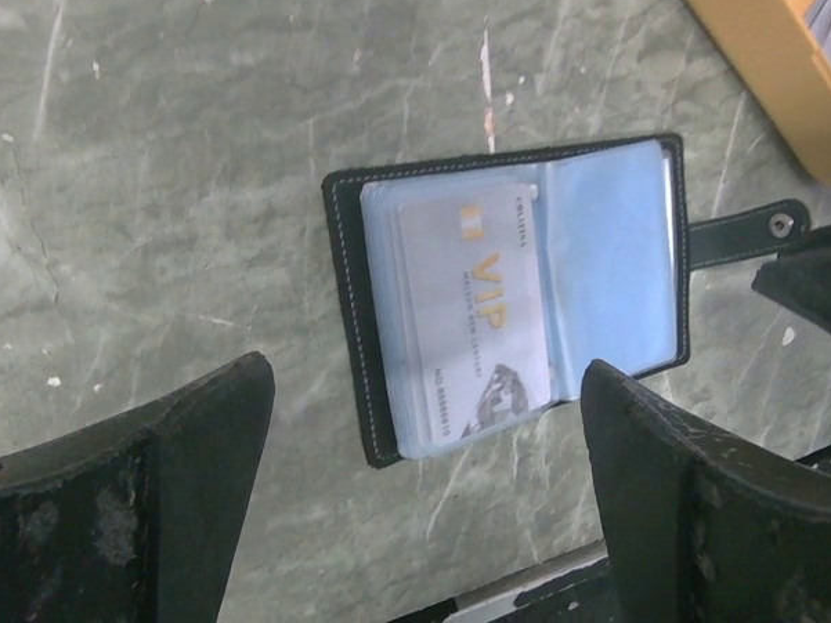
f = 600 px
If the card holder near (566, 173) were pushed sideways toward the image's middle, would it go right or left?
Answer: left
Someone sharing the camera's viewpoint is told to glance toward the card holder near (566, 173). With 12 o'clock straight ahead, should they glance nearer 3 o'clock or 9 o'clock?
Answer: 3 o'clock
